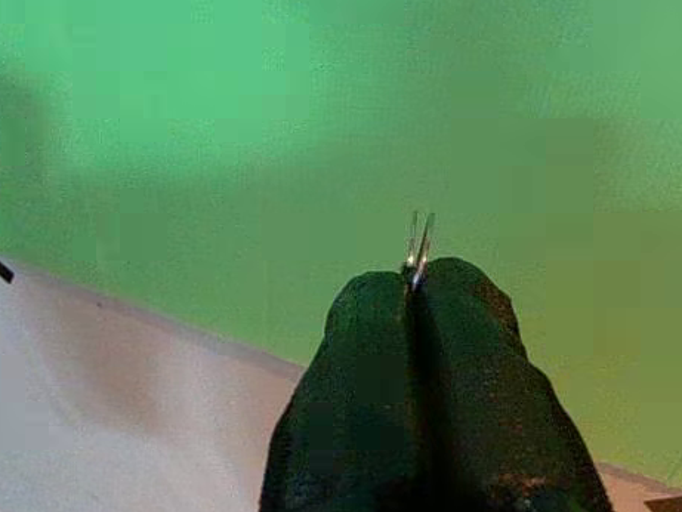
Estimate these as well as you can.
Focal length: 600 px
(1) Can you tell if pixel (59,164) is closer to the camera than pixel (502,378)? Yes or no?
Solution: No
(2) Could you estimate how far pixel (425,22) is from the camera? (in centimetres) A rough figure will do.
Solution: Approximately 22cm
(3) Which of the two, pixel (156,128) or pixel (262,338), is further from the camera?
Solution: Pixel (262,338)
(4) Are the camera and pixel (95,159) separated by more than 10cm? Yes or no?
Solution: Yes
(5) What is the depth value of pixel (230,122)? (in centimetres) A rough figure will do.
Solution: Approximately 28cm
